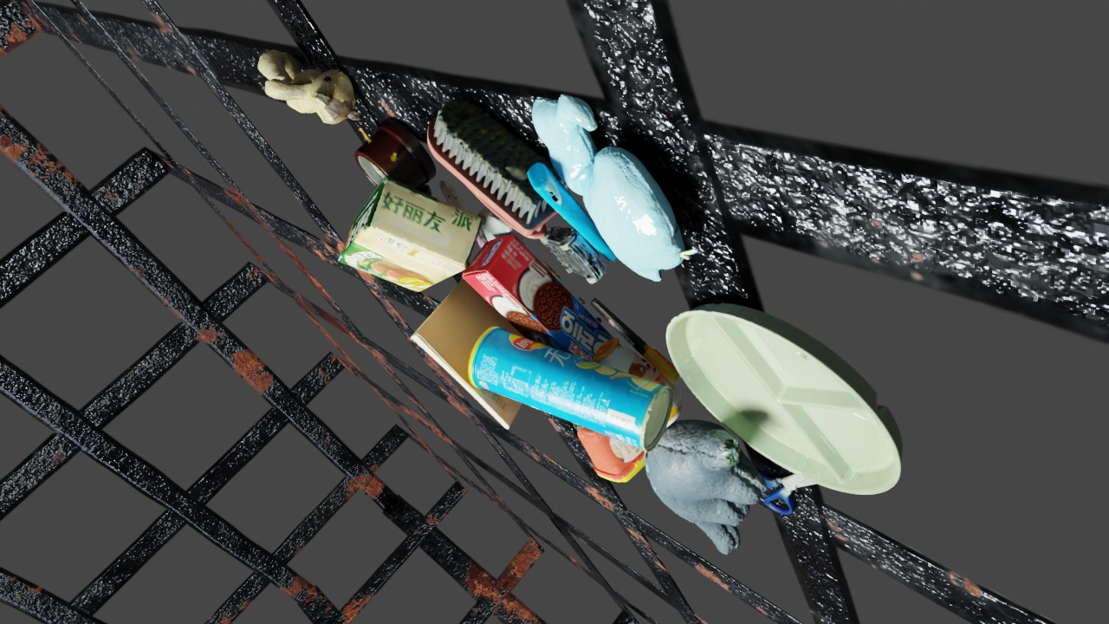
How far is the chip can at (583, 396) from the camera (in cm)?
83.3
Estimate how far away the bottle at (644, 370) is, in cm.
86.7
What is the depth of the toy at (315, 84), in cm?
90.2
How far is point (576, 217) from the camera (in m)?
0.67
